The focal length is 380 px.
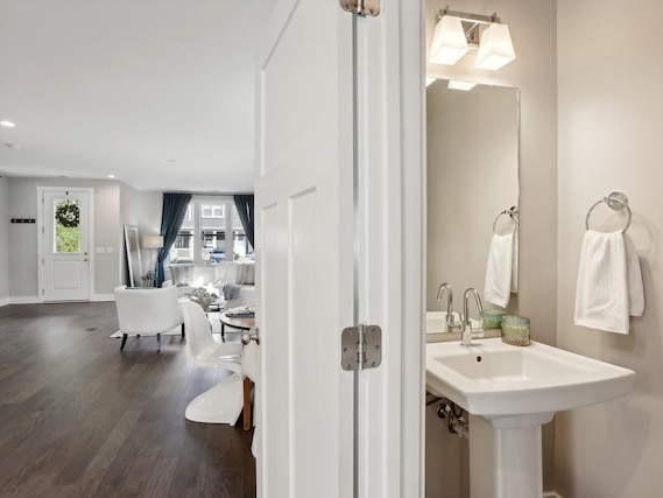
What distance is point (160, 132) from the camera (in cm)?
430

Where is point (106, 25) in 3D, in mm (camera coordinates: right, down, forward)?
(-1331, -1322, 2197)

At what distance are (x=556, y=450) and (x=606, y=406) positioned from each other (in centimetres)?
35

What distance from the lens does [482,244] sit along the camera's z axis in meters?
1.68

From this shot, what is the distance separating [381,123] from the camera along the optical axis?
757mm

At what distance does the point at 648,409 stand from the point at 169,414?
106 inches

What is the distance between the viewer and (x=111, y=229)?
24.7 feet

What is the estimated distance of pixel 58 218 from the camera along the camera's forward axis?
7.35 meters

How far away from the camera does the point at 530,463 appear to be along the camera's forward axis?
129 centimetres

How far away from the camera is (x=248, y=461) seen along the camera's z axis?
7.01ft

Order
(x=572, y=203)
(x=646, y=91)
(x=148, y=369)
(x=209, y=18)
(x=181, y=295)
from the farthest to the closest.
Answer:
(x=181, y=295), (x=148, y=369), (x=209, y=18), (x=572, y=203), (x=646, y=91)

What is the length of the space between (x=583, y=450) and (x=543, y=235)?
0.93 m

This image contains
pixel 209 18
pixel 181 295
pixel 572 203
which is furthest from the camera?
pixel 181 295

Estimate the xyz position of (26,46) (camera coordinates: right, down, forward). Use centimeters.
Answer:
(-199, -132, 240)

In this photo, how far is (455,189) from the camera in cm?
167

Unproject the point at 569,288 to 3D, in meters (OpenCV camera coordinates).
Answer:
(1.04, 0.17, 1.72)

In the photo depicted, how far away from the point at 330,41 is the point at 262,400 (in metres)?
1.16

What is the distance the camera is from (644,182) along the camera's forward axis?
1440 millimetres

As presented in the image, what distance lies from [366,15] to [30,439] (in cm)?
297

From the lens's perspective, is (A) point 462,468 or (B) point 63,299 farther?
(B) point 63,299

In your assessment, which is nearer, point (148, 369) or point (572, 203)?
point (572, 203)

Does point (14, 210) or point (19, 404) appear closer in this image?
point (19, 404)

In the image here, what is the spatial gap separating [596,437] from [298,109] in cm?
175
